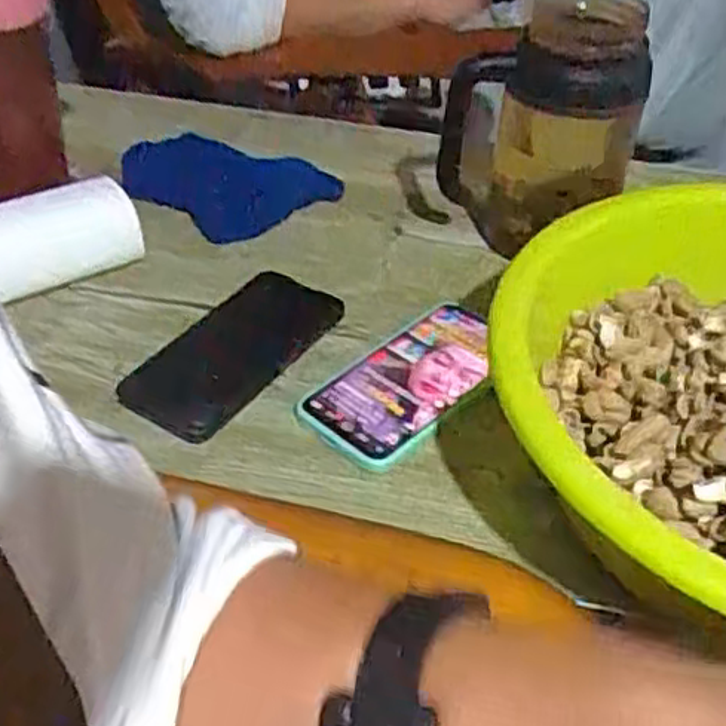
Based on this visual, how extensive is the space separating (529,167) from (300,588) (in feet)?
1.935

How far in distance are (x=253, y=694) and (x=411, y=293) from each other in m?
0.390

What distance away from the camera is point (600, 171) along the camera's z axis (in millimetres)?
779

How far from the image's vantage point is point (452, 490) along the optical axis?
0.535 meters

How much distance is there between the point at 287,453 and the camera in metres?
0.547

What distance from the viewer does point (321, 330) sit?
644 mm

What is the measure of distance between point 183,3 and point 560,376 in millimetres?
581

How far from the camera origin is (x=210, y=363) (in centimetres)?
61.1

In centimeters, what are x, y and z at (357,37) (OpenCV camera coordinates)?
(-0.7, -33.5, 93.3)

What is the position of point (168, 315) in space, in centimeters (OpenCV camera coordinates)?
(-14.0, -3.4, 64.7)

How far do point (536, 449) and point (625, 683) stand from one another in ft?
0.628

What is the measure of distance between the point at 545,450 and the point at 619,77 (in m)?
0.310

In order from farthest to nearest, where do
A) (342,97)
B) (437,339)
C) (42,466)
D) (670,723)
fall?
(342,97) > (437,339) > (42,466) > (670,723)

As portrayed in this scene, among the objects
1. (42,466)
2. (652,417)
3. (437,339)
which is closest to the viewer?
(42,466)

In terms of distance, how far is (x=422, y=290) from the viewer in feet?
2.187

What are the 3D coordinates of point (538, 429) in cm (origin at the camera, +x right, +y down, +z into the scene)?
(8.2, 3.1, 43.0)

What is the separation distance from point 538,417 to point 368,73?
1.942 feet

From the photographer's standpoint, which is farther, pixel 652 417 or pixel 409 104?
pixel 409 104

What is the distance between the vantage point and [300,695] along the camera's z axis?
319 millimetres

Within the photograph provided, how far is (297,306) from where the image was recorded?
65.4 cm

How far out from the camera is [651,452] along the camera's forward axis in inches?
18.82

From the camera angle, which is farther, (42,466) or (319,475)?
(319,475)

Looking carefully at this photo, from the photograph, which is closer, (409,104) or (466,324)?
(466,324)
